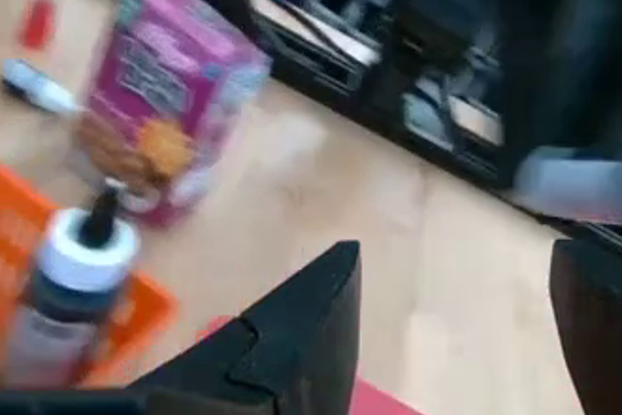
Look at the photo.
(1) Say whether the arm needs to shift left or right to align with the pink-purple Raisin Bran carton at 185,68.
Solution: Left, no doubt.
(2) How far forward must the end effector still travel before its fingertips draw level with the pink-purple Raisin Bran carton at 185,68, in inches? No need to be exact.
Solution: I'd say 8 inches.
